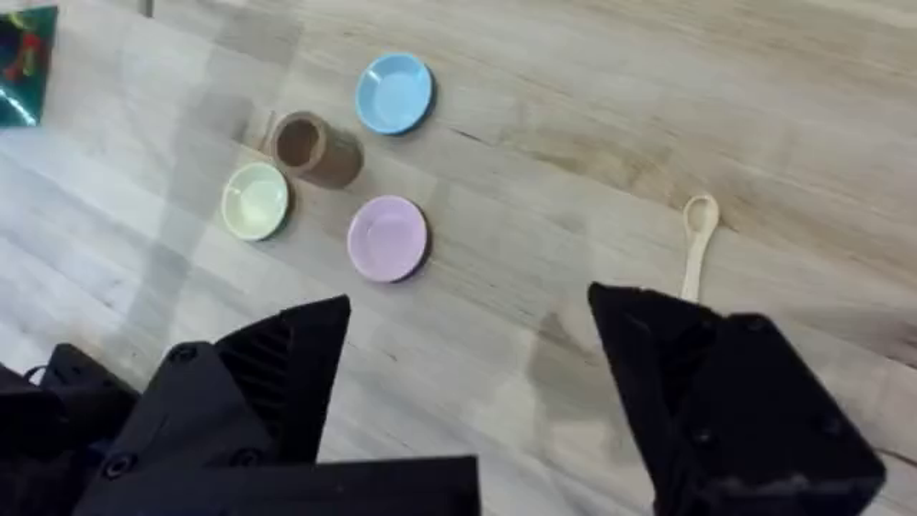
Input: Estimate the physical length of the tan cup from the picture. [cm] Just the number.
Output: 8
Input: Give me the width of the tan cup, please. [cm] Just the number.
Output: 5
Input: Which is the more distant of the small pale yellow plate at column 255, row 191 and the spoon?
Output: small pale yellow plate
